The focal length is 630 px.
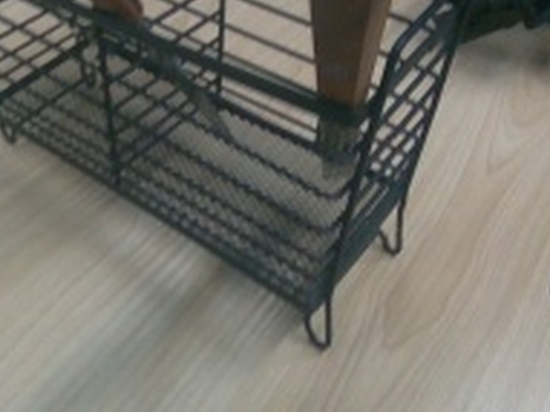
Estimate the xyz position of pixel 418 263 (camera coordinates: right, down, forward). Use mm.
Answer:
(66, 26, 303)

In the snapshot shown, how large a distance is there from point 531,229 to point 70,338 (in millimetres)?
225

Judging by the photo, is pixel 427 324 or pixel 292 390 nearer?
pixel 292 390

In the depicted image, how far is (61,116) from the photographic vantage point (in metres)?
0.349

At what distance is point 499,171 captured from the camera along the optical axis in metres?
0.348

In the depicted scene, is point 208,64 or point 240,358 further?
point 240,358

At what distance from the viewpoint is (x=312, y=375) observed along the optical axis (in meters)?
0.261

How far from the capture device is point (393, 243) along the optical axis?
0.309 meters

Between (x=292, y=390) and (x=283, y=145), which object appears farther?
(x=283, y=145)

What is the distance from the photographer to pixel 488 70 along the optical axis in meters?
0.407

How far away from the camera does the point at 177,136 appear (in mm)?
345

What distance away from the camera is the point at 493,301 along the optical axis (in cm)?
29.3

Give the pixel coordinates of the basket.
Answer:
(205, 102)

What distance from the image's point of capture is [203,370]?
10.15 inches

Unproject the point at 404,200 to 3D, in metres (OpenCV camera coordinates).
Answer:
(0.056, -0.003, 0.284)

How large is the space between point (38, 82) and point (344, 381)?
0.248 metres

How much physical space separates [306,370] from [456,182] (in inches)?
5.43

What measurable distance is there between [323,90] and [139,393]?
14.9cm
